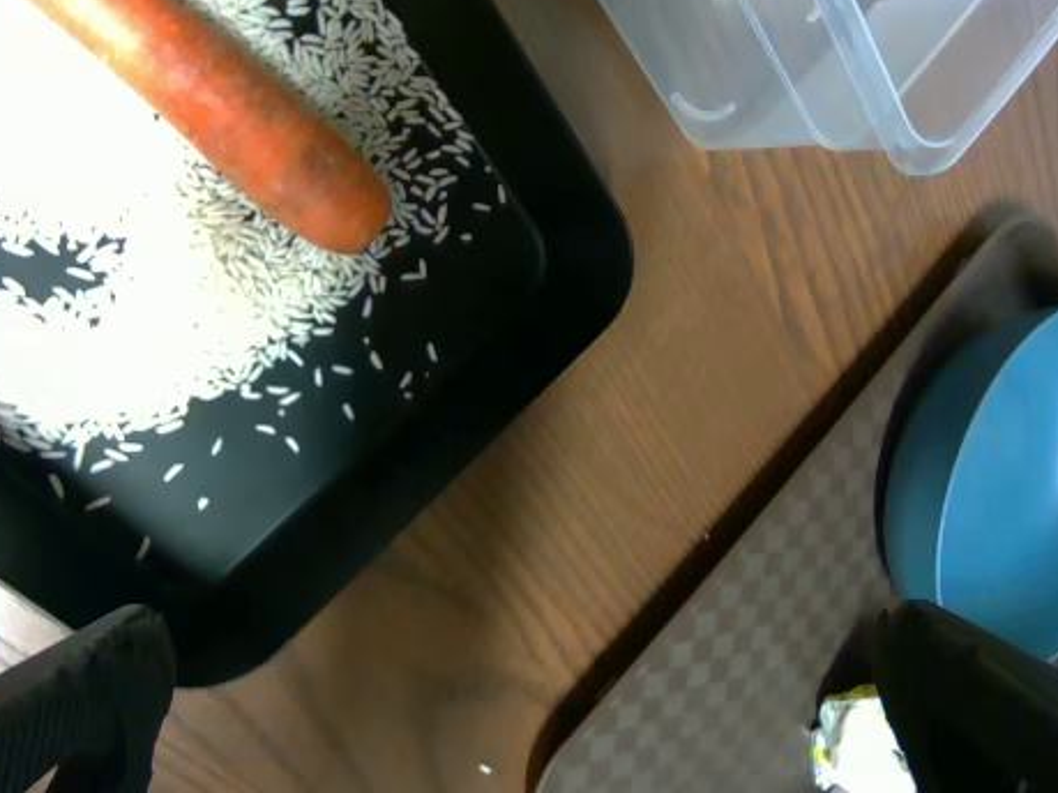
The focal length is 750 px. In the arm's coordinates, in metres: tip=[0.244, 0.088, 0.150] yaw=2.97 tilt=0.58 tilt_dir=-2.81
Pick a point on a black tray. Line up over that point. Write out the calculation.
Black tray: at (236, 582)
Spot straight below the gripper: (269, 403)
Offset right in the image ~ -0.014 m
Offset up in the image ~ -0.054 m
Image right, in the arm's axes = (cos(yaw), sin(yaw)) = (cos(2.97), sin(2.97)) = (-0.985, 0.171)
Image up, in the arm's axes = (-sin(yaw), cos(yaw)) = (-0.171, -0.985)
Move = offset right * image right + offset up * image up = -0.014 * (-0.985, 0.171) + (-0.054) * (-0.171, -0.985) = (0.023, 0.051) m
New position = tip + move = (0.244, 0.088) + (0.023, 0.051) = (0.267, 0.139) m
Distance to move = sqrt(0.023**2 + 0.051**2) = 0.056 m
Lined up before the move (within 0.02 m)? 0.056 >= 0.02, so no
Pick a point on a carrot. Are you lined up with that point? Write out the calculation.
Carrot: at (273, 146)
Spot straight below the gripper: (269, 403)
Offset right in the image ~ 0.000 m
Offset up in the image ~ 0.073 m
Image right, in the arm's axes = (cos(yaw), sin(yaw)) = (cos(2.97), sin(2.97)) = (-0.985, 0.171)
Image up, in the arm's axes = (-sin(yaw), cos(yaw)) = (-0.171, -0.985)
Move = offset right * image right + offset up * image up = 0.000 * (-0.985, 0.171) + 0.073 * (-0.171, -0.985) = (-0.012, -0.072) m
New position = tip + move = (0.244, 0.088) + (-0.012, -0.072) = (0.232, 0.016) m
Distance to move = sqrt((-0.012)**2 + (-0.072)**2) = 0.073 m
Lined up (within 0.02 m)? 0.073 >= 0.02, so no
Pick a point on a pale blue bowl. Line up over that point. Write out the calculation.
Pale blue bowl: at (1024, 450)
Spot straight below the gripper: (269, 403)
Offset right in the image ~ 0.411 m
Offset up in the image ~ -0.067 m
Image right, in the arm's axes = (cos(yaw), sin(yaw)) = (cos(2.97), sin(2.97)) = (-0.985, 0.171)
Image up, in the arm's axes = (-sin(yaw), cos(yaw)) = (-0.171, -0.985)
Move = offset right * image right + offset up * image up = 0.411 * (-0.985, 0.171) + (-0.067) * (-0.171, -0.985) = (-0.393, 0.136) m
New position = tip + move = (0.244, 0.088) + (-0.393, 0.136) = (-0.149, 0.224) m
Distance to move = sqrt((-0.393)**2 + 0.136**2) = 0.416 m
Lined up before the move (within 0.02 m)? 0.416 >= 0.02, so no
